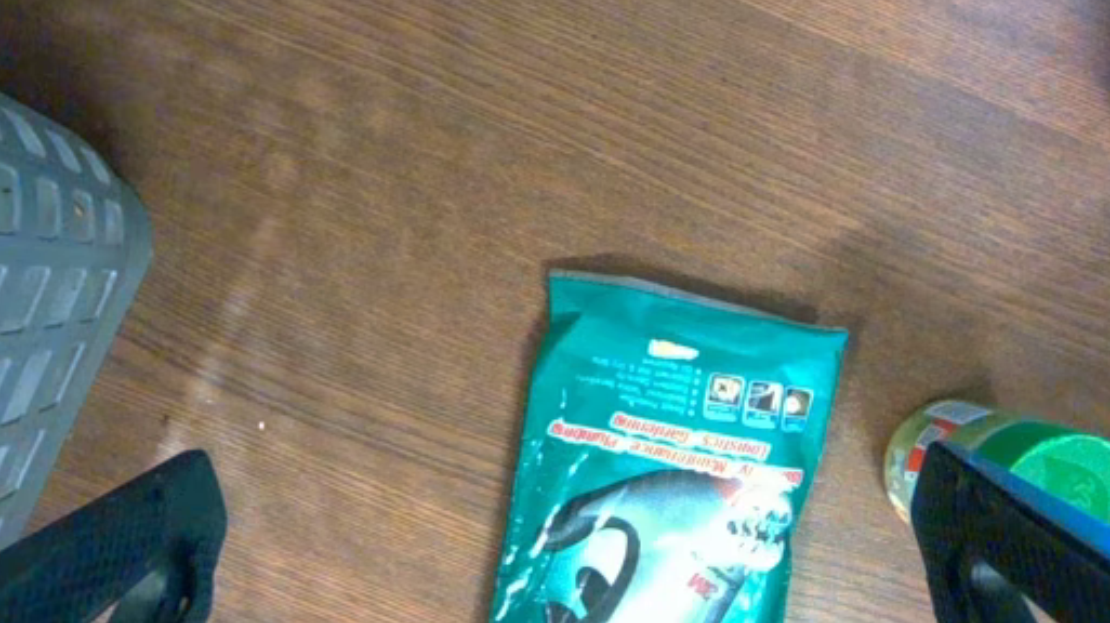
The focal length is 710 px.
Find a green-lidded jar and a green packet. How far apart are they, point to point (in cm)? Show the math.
Green-lidded jar: pixel (1074, 464), depth: about 25.6 cm
Green packet: pixel (684, 381), depth: about 31.1 cm
Offset in the image plane: about 13.7 cm
Depth offset = 31.1 - 25.6 = 5.5 cm
Total distance = sqrt(offset in the image plane^2 + depth offset^2) = sqrt(13.7^2 + 5.5^2) = 14.8 cm
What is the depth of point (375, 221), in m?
0.34
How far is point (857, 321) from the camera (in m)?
0.34
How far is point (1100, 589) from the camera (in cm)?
6.4
